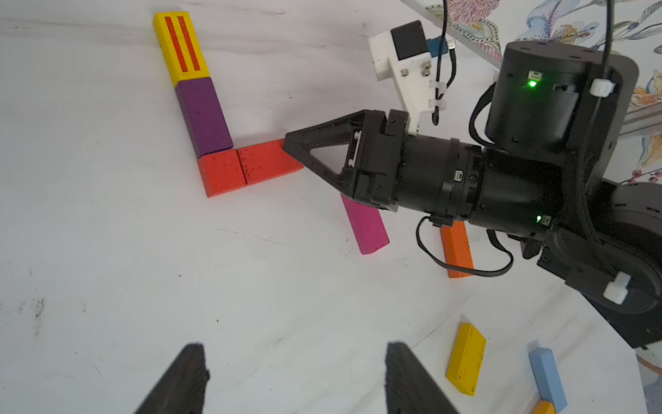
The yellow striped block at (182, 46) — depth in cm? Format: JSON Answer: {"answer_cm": 27.8}
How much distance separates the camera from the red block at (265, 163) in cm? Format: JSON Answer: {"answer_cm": 30.7}
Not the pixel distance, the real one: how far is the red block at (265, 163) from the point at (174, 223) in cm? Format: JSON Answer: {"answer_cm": 8.6}
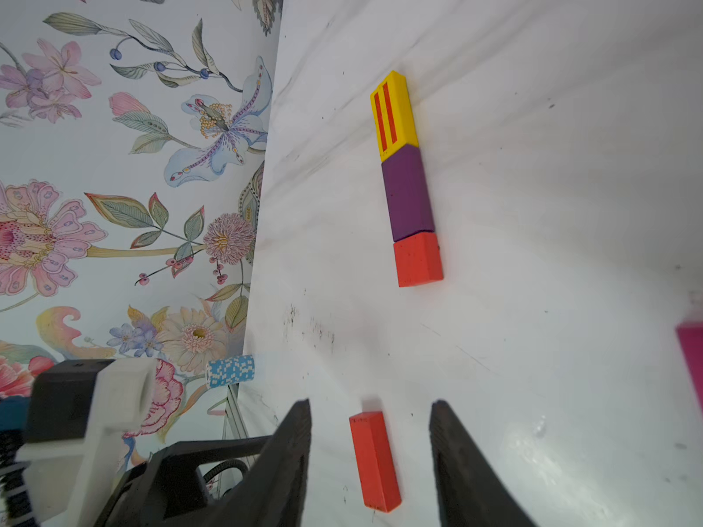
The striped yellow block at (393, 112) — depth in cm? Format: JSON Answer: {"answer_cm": 21.0}
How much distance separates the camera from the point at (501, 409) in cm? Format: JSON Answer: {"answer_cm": 16.0}
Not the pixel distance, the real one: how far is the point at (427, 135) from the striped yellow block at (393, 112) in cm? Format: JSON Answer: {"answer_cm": 3.0}
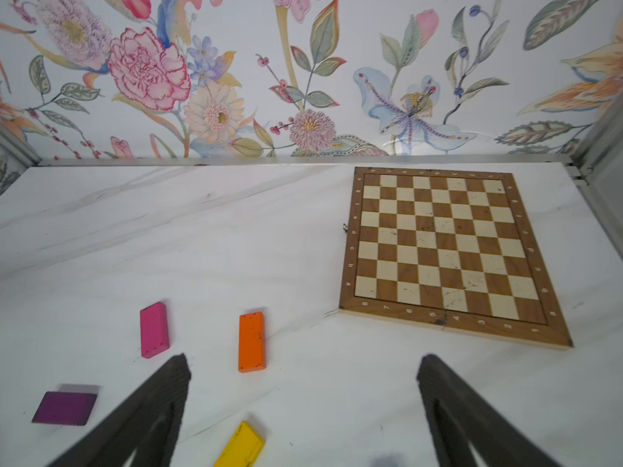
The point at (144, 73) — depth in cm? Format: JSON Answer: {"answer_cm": 45.2}
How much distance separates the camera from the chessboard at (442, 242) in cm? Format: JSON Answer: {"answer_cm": 36.4}
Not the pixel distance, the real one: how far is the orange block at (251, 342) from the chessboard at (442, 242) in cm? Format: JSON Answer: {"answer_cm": 27.9}
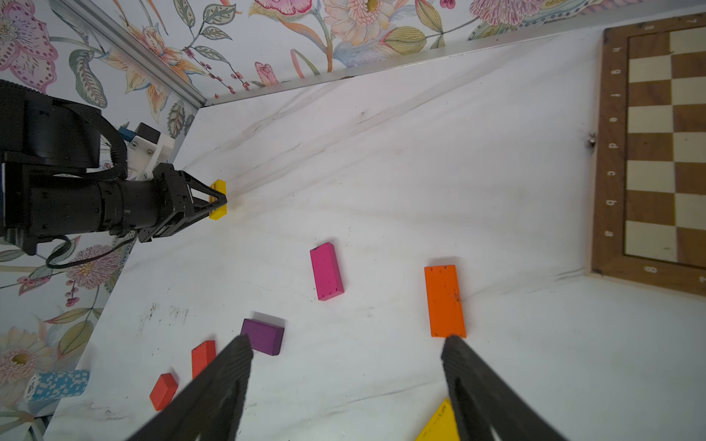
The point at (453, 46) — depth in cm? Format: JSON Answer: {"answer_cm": 37.7}
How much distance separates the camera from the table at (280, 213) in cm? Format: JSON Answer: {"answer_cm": 38.8}
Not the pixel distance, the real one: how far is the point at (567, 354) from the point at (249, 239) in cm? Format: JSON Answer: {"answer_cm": 39.3}
